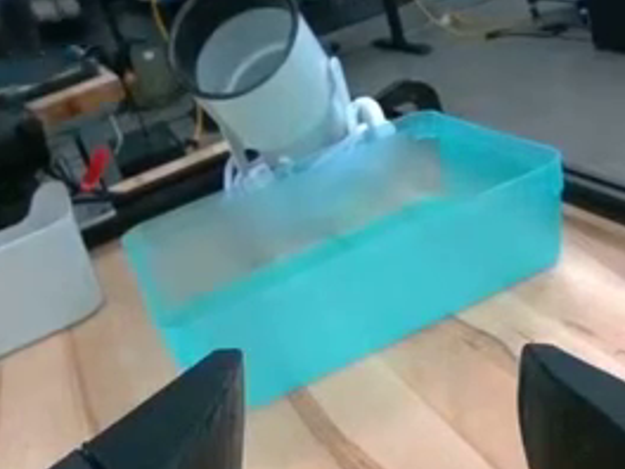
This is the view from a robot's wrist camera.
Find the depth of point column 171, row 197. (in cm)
77.6cm

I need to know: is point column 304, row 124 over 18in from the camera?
Yep

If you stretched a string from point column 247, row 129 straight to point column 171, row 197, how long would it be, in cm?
19.5cm

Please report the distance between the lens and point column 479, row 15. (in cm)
471.7cm

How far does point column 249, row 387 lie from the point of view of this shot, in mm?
419mm

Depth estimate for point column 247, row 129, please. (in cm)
60.9cm

